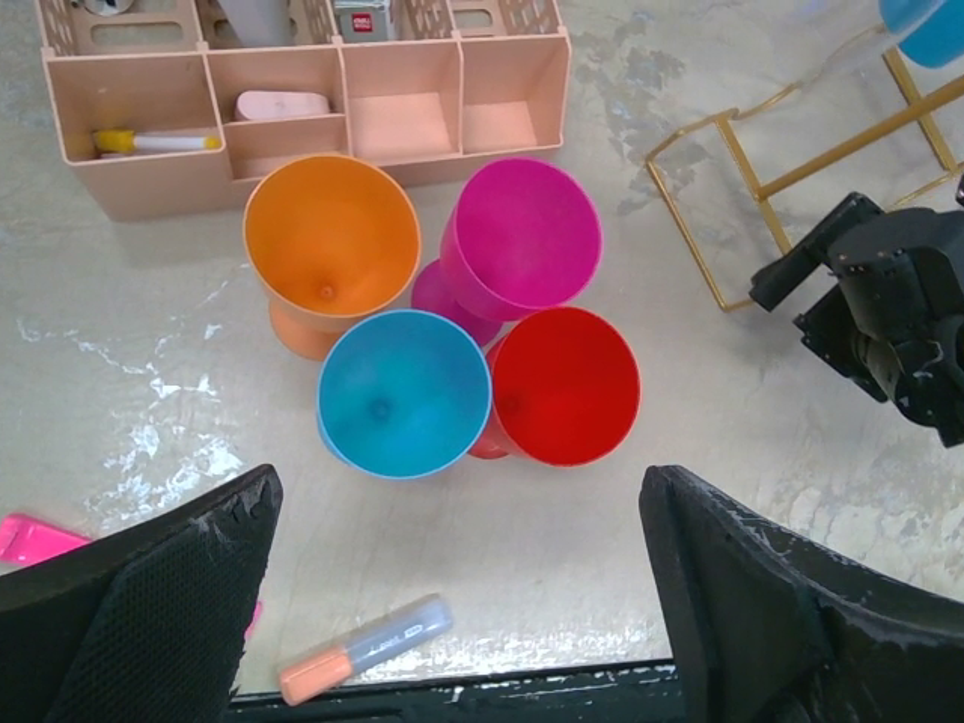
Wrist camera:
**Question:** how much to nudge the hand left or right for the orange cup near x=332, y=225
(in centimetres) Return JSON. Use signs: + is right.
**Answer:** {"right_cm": -9.3}

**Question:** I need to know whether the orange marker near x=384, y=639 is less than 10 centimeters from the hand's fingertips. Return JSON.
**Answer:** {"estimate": false}

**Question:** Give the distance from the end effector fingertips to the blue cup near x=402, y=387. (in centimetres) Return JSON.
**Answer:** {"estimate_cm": 26.1}

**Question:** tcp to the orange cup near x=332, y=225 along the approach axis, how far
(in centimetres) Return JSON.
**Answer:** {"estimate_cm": 22.7}

